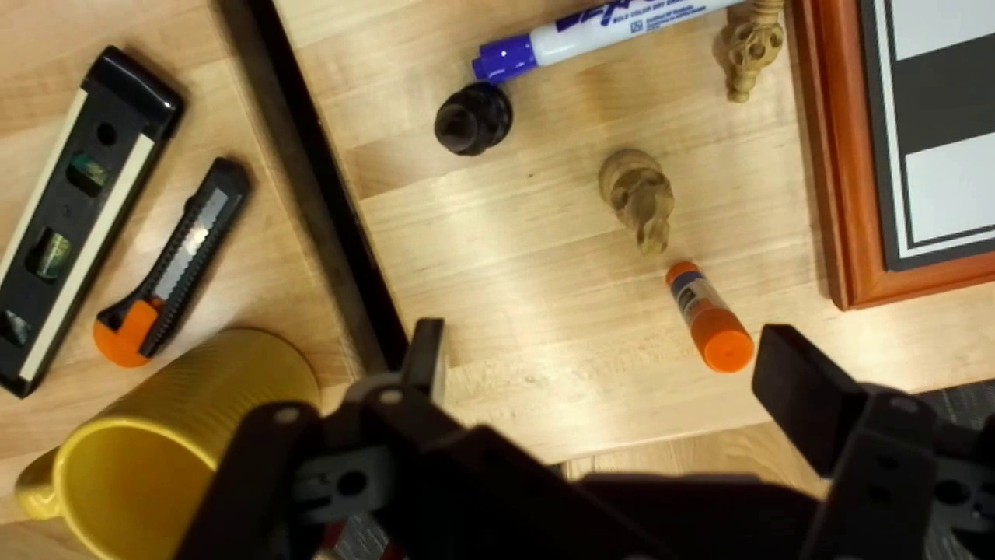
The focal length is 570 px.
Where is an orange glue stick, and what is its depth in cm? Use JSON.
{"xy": [724, 341], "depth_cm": 21.5}
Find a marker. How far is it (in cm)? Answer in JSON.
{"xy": [554, 45], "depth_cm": 24.8}
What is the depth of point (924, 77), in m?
0.231
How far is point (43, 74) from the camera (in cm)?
29.7
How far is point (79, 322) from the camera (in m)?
0.347
